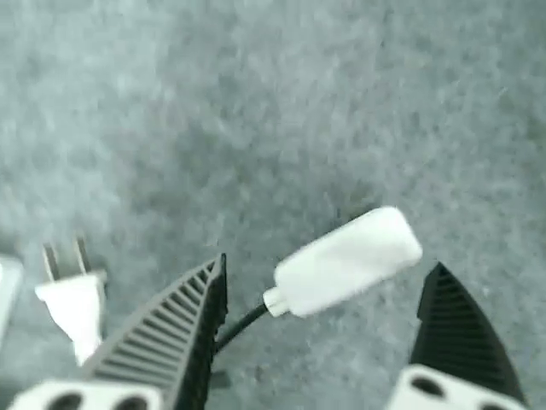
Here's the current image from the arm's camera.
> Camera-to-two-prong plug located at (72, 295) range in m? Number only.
0.161
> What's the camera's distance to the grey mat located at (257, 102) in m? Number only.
0.173
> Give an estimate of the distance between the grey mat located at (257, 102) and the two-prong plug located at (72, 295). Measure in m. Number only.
0.113
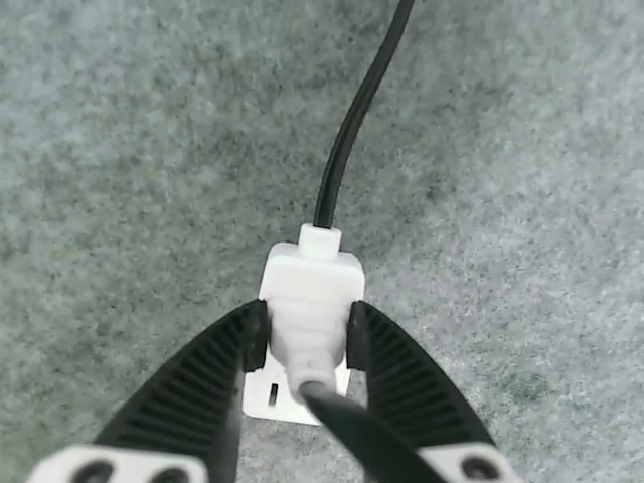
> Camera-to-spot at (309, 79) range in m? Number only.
0.119
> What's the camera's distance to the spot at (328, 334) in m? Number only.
0.110
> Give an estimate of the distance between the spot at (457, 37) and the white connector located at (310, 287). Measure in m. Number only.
0.075
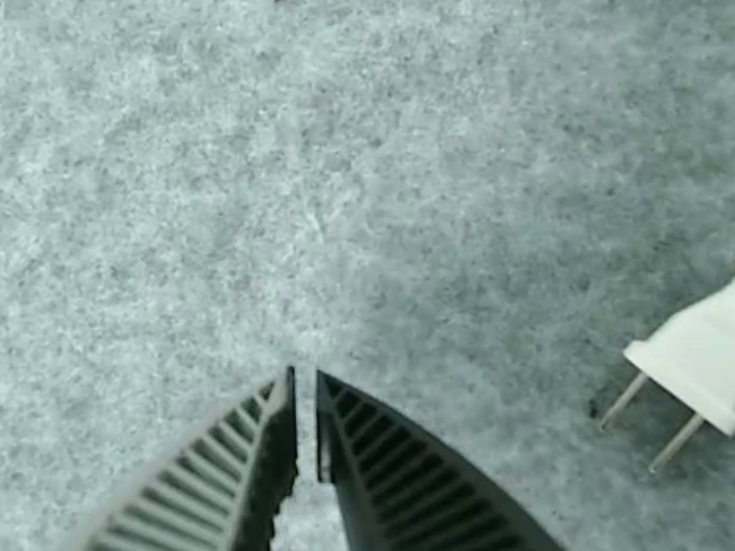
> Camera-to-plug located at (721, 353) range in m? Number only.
0.125
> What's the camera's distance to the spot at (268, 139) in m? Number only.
0.157
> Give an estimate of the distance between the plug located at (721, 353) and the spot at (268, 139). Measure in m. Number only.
0.100
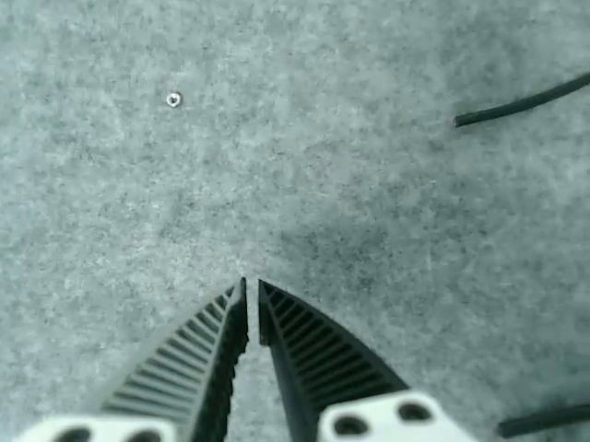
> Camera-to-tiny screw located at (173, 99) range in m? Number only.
0.166
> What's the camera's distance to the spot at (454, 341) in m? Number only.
0.151
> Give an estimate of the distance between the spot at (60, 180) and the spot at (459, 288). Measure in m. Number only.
0.159
